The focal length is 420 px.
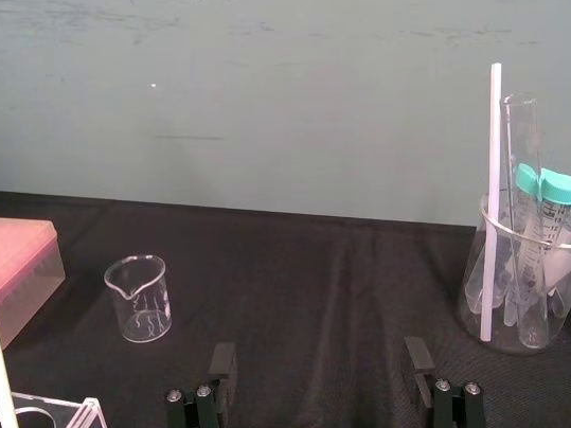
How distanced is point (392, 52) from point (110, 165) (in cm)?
52.6

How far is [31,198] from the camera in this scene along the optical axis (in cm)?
47.0

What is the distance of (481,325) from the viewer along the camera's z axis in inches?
11.43

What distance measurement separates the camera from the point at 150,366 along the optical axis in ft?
0.913

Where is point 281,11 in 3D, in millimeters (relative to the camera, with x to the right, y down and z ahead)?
(-6, -297, 602)

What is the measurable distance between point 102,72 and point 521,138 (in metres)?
0.650

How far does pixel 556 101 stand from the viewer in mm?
619

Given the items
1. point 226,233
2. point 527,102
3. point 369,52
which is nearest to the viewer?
point 527,102

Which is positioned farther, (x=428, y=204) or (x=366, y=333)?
(x=428, y=204)

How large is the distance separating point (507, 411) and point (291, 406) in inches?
5.19

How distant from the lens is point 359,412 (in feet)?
0.823

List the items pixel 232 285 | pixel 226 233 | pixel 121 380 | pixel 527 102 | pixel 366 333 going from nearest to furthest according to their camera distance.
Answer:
1. pixel 527 102
2. pixel 121 380
3. pixel 366 333
4. pixel 232 285
5. pixel 226 233

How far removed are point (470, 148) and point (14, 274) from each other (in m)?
0.638

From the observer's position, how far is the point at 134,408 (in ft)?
0.825

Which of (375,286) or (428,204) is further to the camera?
(428,204)

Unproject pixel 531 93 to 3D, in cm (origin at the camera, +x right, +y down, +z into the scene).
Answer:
(37.4, -18.3, 61.9)

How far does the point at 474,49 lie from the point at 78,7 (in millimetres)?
597

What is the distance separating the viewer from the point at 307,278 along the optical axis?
35.9 cm

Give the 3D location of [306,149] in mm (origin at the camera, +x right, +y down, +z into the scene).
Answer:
(36, -109, 705)

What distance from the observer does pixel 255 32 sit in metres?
0.621

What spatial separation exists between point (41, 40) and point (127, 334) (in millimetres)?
588

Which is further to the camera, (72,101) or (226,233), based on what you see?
(72,101)

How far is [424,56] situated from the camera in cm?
61.0
